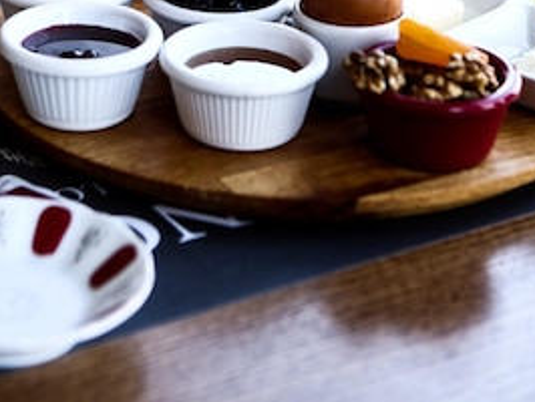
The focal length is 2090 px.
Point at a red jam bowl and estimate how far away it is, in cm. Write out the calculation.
Position in the image: (439, 123)
Endpoints: (369, 135), (517, 97)
Span in pixels = √((517 − 369)² + (135 − 97)²) = 153 px
Actual span ≈ 6.5 cm
Depth = focal length × actual span ÷ span in pixels = 2090 × 6.5 ÷ 153 = 88.8 cm
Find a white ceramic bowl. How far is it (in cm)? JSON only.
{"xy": [5, 278], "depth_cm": 81.7}
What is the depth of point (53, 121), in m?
0.92
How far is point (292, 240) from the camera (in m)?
0.86
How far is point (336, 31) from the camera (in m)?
0.95
